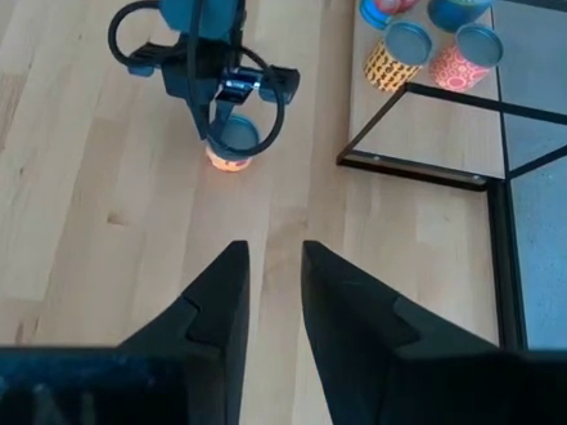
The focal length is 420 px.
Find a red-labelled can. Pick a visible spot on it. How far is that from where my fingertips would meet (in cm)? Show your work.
Where the fingertips would meet: pixel (265, 261), depth: about 10.9 cm
Red-labelled can: pixel (466, 59), depth: about 49.3 cm
Ahead = object depth - fingertip depth = 49.3 - 10.9 = 38.4 cm
Right of the fingertips: about 27.7 cm
Down from the fingertips: about -17.4 cm
Straight-line distance = sqrt(ahead^2 + right^2 + down^2) = sqrt(38.4^2 + 27.7^2 + (-17.4)^2) = 50.4 cm
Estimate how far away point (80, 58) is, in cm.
54.9
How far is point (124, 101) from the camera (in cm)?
53.6
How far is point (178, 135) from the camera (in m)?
0.529
